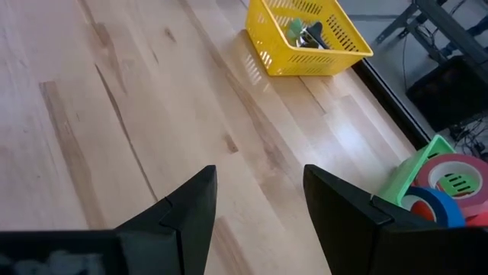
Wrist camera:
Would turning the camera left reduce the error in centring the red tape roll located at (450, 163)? no
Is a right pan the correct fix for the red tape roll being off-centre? yes
